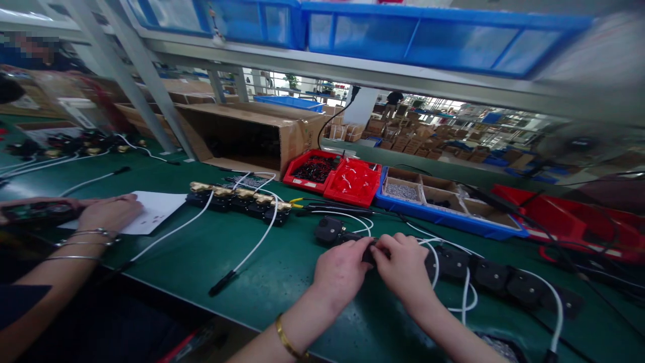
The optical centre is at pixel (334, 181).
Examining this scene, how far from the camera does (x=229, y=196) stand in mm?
427

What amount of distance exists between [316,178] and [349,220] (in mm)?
230

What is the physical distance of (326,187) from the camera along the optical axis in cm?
51.7

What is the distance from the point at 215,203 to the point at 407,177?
706 millimetres

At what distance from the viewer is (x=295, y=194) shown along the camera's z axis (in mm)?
545

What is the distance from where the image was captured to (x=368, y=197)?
50.6cm

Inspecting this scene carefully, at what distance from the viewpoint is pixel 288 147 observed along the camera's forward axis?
0.520 meters

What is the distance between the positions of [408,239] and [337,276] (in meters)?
0.158

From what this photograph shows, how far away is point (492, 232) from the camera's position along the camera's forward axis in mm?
472

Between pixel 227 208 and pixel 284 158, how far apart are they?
253 millimetres

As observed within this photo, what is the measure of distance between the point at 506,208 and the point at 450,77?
55.7cm

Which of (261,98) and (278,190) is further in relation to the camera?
(261,98)

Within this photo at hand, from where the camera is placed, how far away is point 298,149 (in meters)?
0.600

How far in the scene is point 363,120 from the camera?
11.547 feet

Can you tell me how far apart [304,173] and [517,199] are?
0.756 m

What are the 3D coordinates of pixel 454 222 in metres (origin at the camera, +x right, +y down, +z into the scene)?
(0.372, 0.168, 0.489)

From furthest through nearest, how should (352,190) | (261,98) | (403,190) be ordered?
1. (261,98)
2. (403,190)
3. (352,190)

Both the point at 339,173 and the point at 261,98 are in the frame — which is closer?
the point at 339,173

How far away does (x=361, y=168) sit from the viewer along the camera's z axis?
0.579 m

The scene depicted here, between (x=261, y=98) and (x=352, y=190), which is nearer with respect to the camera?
(x=352, y=190)

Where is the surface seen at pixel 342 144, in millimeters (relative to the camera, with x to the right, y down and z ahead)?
(58, -335, 1085)

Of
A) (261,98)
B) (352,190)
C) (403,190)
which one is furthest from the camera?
(261,98)

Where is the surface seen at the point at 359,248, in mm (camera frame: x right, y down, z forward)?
(45, 156, 277)
